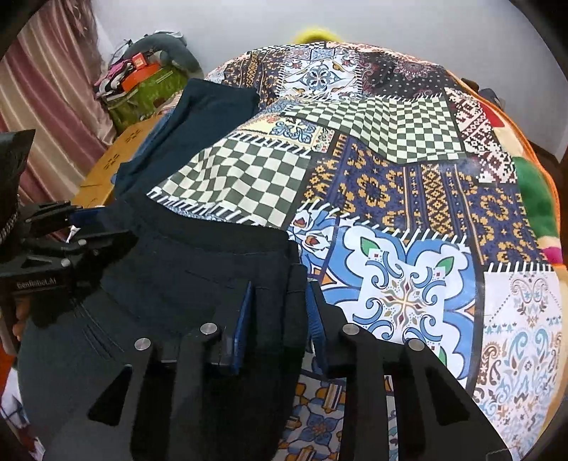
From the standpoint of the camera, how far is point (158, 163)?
35.0 centimetres

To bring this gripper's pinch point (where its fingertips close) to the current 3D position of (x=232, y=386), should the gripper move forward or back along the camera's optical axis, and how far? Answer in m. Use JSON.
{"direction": "back", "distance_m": 0.047}

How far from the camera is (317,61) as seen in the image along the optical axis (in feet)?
1.387

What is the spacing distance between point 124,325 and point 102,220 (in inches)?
4.28

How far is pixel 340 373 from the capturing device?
6.3cm

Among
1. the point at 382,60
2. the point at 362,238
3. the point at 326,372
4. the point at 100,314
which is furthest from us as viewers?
the point at 382,60

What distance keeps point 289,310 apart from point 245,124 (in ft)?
0.789

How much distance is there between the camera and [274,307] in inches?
4.33

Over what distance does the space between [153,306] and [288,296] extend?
8.7cm

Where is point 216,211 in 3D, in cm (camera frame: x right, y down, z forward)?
(-5.3, -2.0, 18.9)

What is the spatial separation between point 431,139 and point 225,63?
62.6cm

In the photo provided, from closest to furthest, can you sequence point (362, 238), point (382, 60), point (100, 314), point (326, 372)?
point (326, 372), point (100, 314), point (362, 238), point (382, 60)

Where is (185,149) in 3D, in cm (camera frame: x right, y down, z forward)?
(-16.3, -15.2, 34.7)

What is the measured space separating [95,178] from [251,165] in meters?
0.683

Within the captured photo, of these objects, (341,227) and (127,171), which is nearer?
(341,227)

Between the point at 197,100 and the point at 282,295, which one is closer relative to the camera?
the point at 282,295

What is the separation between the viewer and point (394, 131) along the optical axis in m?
0.275

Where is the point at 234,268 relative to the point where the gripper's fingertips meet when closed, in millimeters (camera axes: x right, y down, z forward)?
(-27, -16, 5)

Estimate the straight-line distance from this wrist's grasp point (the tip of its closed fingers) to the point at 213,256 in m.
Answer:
0.050

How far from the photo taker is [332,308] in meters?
0.089

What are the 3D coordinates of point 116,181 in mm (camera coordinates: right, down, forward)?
(-336, -113, 362)

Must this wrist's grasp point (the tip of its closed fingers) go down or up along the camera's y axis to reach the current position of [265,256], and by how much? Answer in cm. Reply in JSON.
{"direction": "up", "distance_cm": 2.3}

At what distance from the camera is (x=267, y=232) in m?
0.151

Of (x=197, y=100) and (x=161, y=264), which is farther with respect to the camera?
(x=197, y=100)

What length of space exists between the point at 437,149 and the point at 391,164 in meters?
0.080

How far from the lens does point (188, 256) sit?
0.144 m

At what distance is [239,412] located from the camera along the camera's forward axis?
75 millimetres
